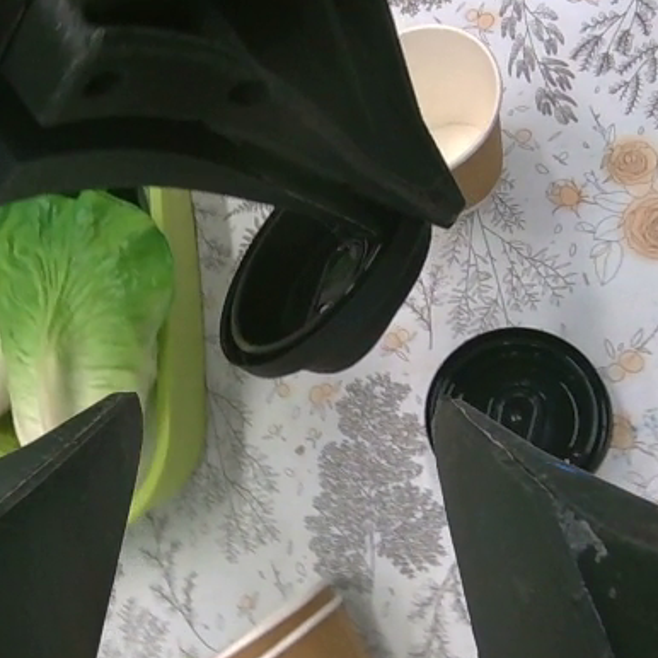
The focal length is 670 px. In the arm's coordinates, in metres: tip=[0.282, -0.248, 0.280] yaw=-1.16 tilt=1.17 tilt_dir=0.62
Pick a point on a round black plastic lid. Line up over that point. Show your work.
Round black plastic lid: at (524, 377)
Spot straight below the gripper: (492, 466)
Gap right in the image ≈ 0.027 m
Gap up in the image ≈ 0.041 m
Image right, in the arm's axes = (cos(yaw), sin(yaw)) = (cos(-1.16), sin(-1.16)) = (0.399, -0.917)
Image up, in the arm's axes = (-sin(yaw), cos(yaw)) = (0.917, 0.399)
Move = gap right × image right + gap up × image up = 0.027 × (0.399, -0.917) + 0.041 × (0.917, 0.399) = (0.048, -0.008) m
Target = tip + move = (0.282, -0.248) + (0.048, -0.008) = (0.330, -0.256) m
Distance to move = √(0.048² + (-0.008)²) = 0.049 m
Already lined up (within 0.02 m)? 0.049 ≥ 0.02, so no
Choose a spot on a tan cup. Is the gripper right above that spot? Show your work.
Tan cup: at (455, 79)
Spot straight below the gripper: (492, 466)
Gap right in the image ≈ 0.004 m
Gap up in the image ≈ 0.211 m
Image right, in the arm's axes = (cos(yaw), sin(yaw)) = (cos(-1.16), sin(-1.16)) = (0.399, -0.917)
Image up, in the arm's axes = (-sin(yaw), cos(yaw)) = (0.917, 0.399)
Move = gap right × image right + gap up × image up = 0.004 × (0.399, -0.917) + 0.211 × (0.917, 0.399) = (0.195, 0.081) m
Target = tip + move = (0.282, -0.248) + (0.195, 0.081) = (0.477, -0.167) m
Distance to move = √(0.195² + 0.081²) = 0.211 m
Lined up (within 0.02 m)? 0.211 ≥ 0.02, so no
